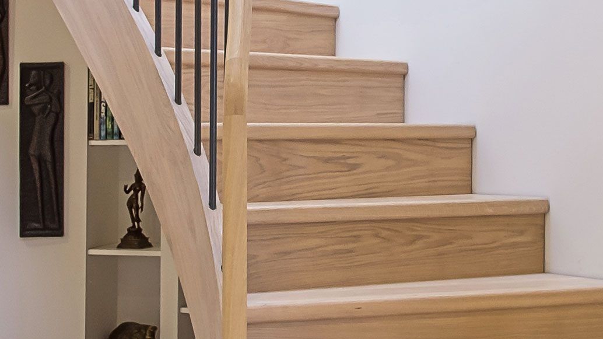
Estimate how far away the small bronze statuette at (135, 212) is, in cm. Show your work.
Opposite edges: (136, 169), (146, 248)
Real size ≈ 27.7 cm
Apparent size = √((146 − 136)² + (248 − 169)²) = 80 px
Focal length ≈ 1200 px
Distance = focal length × real size ÷ apparent size = 1200 × 27.7 ÷ 80 = 415.5 cm
